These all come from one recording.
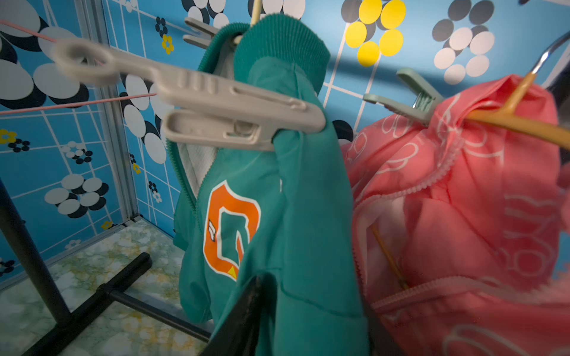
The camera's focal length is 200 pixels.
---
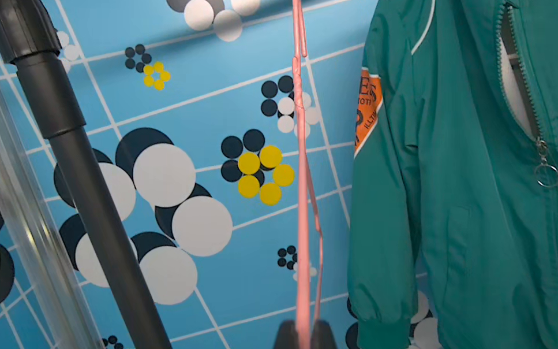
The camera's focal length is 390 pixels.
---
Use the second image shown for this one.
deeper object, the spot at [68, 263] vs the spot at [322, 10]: the spot at [68, 263]
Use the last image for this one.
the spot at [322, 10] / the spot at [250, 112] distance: 177 millimeters
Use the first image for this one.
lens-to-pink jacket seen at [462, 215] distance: 127 millimeters
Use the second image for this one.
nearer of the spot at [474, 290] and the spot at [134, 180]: the spot at [474, 290]
